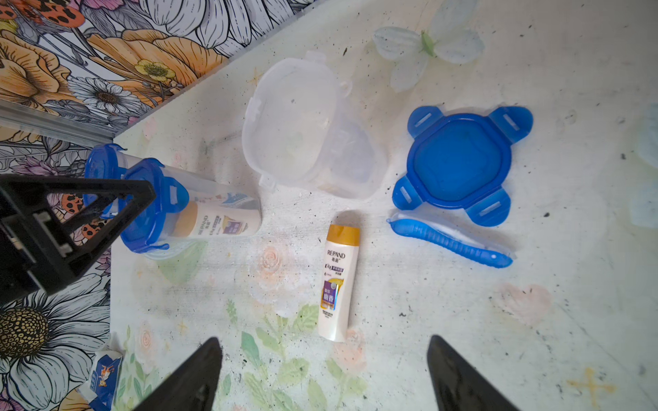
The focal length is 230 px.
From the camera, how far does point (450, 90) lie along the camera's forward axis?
23.6 cm

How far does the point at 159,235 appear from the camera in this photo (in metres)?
0.23

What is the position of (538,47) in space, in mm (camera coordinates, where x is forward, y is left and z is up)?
(204, -191, 139)

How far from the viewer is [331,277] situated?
10.27 inches

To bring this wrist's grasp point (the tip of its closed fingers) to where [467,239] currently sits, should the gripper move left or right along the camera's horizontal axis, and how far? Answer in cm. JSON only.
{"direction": "right", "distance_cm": 13.3}

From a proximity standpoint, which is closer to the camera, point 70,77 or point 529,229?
point 529,229

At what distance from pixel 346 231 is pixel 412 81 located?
17.2cm

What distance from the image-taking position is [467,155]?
0.22m

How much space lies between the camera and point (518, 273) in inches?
7.99

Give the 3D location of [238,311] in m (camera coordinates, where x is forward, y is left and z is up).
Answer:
(0.363, 0.133, -0.142)

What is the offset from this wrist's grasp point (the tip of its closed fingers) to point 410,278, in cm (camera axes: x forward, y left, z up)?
(15.1, -9.2, -1.3)

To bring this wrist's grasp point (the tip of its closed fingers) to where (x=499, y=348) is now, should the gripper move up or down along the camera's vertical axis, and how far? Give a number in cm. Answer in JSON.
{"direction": "down", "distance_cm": 6.1}

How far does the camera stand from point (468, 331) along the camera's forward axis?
21.8 centimetres

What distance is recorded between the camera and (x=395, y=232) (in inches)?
9.67

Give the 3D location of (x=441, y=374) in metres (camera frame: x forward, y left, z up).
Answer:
(0.082, -0.043, -0.053)

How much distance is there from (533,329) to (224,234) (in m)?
0.34

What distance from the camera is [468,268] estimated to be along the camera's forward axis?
0.22 m

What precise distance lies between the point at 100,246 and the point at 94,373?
24.04 inches

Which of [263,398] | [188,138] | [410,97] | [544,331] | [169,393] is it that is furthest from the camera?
[188,138]

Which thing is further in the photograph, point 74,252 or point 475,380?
point 74,252

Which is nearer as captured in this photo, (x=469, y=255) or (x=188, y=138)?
(x=469, y=255)

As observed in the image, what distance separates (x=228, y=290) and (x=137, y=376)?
351mm

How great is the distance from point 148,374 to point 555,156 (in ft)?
2.36

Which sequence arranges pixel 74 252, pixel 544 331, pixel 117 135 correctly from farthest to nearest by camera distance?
pixel 117 135 > pixel 544 331 > pixel 74 252

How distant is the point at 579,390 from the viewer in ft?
0.59

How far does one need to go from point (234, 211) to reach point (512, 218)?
302mm

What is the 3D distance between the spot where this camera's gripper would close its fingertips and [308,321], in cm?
22.3
